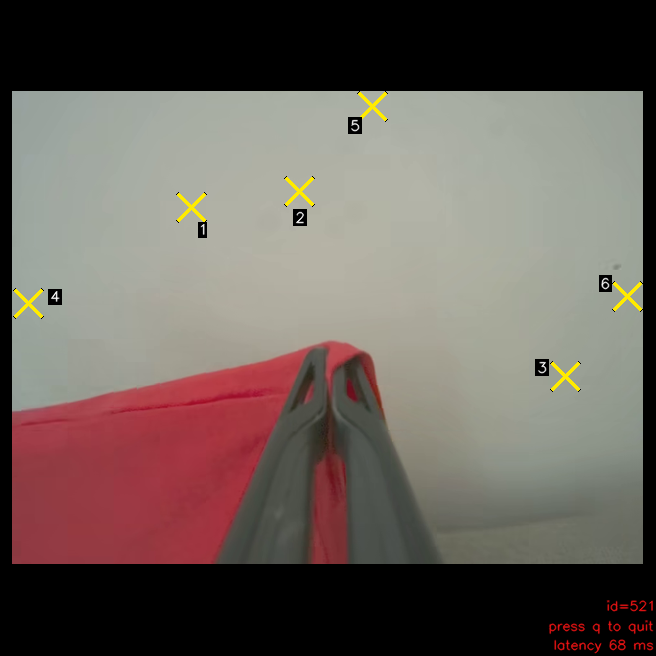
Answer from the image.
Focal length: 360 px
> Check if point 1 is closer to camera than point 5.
No.
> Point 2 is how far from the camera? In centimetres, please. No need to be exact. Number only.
33
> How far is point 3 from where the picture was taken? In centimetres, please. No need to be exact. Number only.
35
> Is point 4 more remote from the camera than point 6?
Yes.
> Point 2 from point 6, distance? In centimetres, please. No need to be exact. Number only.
32
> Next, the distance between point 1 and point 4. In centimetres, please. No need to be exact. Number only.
26
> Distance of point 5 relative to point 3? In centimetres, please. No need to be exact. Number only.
31
